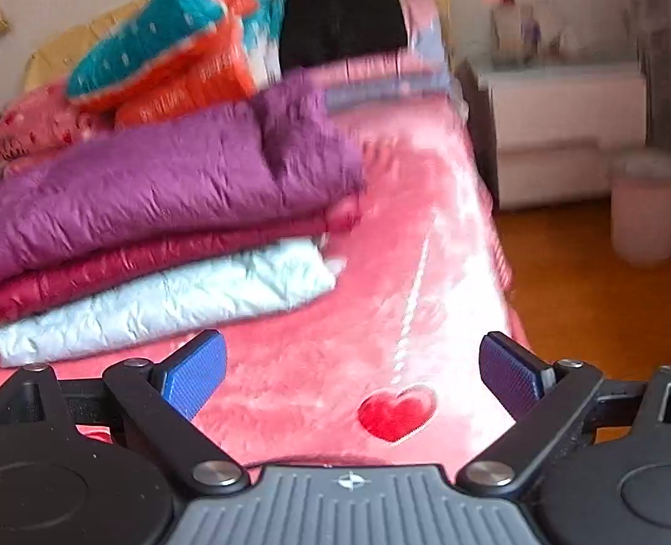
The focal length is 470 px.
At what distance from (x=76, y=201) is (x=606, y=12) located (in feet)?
6.093

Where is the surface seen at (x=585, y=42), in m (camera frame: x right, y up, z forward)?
(0.948, 0.882, 1.450)

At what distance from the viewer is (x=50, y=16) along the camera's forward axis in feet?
5.465

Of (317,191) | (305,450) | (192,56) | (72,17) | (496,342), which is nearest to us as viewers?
(496,342)

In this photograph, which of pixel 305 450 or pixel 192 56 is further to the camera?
pixel 192 56

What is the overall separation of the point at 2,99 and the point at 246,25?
168.8 cm

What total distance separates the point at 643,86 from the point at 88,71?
5.792 feet

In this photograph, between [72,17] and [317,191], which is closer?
[317,191]

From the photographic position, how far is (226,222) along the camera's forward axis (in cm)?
49.0

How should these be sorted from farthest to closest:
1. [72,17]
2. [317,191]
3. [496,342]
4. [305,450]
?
[72,17], [317,191], [305,450], [496,342]

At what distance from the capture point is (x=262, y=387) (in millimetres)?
413

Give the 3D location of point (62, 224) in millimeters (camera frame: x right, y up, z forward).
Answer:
(-306, 49, 455)

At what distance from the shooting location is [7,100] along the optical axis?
1.881 m

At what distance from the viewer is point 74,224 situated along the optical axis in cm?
45.8

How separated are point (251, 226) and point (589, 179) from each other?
4.103ft

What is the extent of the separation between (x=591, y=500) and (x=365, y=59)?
135.9 centimetres

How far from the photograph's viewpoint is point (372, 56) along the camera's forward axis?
4.076 ft

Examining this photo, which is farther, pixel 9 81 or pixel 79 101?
pixel 9 81

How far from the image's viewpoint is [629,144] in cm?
124.6

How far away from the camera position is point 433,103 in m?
1.242

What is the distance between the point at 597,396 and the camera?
0.083m

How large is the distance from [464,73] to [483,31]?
19.5 cm

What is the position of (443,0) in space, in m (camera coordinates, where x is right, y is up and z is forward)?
(0.366, 0.964, 1.426)
